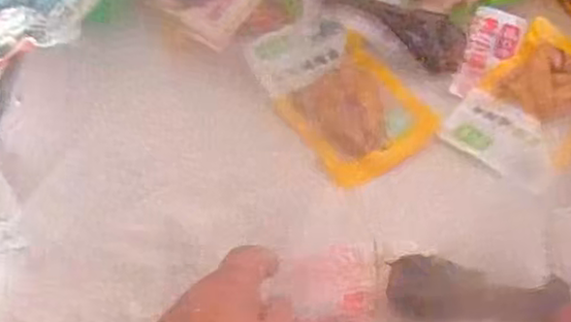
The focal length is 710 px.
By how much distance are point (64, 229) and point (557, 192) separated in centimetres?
30.8

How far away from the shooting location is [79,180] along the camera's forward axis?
18.43 inches

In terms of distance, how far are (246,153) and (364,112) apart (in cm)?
8.4

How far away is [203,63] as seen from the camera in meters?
0.512

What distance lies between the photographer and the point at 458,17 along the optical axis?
513mm

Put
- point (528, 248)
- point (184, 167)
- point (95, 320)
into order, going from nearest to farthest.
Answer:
point (528, 248)
point (95, 320)
point (184, 167)

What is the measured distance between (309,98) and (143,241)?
0.479 ft

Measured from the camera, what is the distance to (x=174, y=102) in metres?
0.502

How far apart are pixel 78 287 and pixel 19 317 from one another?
34mm

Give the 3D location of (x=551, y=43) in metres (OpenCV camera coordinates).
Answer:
(0.191, -0.085, 0.495)

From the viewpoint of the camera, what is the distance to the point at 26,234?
0.446 meters

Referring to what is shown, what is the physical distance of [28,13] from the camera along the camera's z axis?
53.0 cm

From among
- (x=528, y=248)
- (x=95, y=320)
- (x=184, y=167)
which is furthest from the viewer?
(x=184, y=167)

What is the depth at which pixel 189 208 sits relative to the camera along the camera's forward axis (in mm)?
454

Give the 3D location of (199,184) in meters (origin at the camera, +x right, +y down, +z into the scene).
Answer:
(-0.055, 0.015, 0.463)

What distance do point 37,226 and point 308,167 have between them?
171mm

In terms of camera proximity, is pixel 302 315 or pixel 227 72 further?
pixel 227 72

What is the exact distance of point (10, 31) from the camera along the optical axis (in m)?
0.521

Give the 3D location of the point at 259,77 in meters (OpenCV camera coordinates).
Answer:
(-0.018, -0.059, 0.503)

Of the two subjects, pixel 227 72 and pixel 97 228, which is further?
pixel 227 72

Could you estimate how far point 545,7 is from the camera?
1.681 feet

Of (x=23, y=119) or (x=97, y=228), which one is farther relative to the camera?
(x=23, y=119)

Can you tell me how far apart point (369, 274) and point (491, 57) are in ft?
0.641
